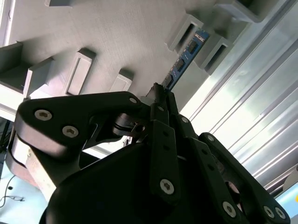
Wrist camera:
- Guess how far the grey fixture block at (81, 73) is from the lens.
- 0.202 m
- Given 0.14 m, is point (117, 182) nearer the camera than that? Yes or no?
- Yes
- Would point (84, 33) be farther from the viewpoint than point (272, 137)? Yes or no?
- No
